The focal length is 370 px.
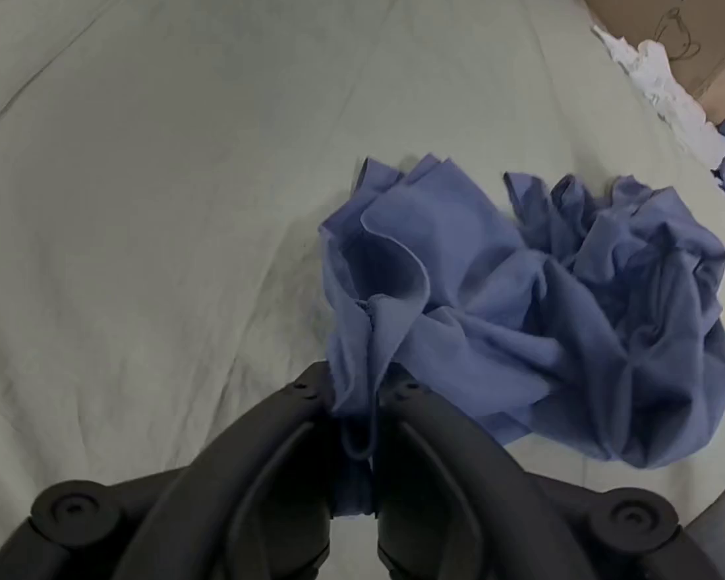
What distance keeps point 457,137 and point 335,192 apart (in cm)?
12.6

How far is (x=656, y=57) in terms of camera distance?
1.633 feet

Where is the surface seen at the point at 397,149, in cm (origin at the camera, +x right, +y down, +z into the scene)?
(2.6, -10.2, 26.1)

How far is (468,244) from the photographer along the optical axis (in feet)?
0.76

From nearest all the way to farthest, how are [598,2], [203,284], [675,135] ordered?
1. [203,284]
2. [675,135]
3. [598,2]

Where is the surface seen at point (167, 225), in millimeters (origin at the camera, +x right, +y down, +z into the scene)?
(-112, -33, 194)

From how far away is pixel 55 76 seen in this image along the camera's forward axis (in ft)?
0.65

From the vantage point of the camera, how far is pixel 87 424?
0.15 meters

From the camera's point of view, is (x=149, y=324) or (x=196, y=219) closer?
(x=149, y=324)

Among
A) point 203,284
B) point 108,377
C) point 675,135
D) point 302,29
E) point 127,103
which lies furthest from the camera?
point 675,135

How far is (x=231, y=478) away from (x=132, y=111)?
0.26m

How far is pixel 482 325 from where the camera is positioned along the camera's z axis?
0.20 m

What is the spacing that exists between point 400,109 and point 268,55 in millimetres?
122

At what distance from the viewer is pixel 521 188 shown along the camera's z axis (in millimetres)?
277

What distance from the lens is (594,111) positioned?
386mm

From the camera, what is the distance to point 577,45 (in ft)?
1.57

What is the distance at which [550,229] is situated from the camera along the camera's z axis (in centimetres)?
26.1

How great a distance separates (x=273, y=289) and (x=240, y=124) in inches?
4.80

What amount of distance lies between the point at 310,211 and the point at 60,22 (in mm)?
329

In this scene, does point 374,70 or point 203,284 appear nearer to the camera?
point 203,284

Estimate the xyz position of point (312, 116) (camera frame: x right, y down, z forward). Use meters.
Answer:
(-0.037, -0.126, 0.251)

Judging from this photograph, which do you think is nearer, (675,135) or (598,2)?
(675,135)

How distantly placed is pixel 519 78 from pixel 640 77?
1.307 feet
